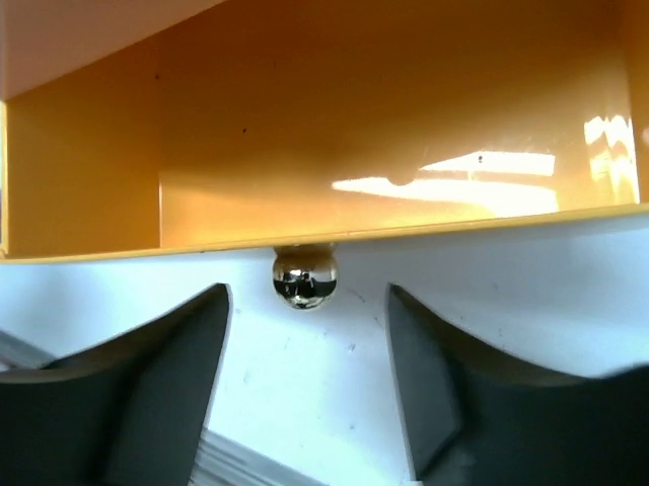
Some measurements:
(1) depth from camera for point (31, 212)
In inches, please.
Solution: about 6.0 inches
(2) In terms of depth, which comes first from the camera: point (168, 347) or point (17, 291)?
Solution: point (168, 347)
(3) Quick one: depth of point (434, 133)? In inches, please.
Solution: about 6.3 inches
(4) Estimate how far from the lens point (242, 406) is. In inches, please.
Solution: about 12.5 inches
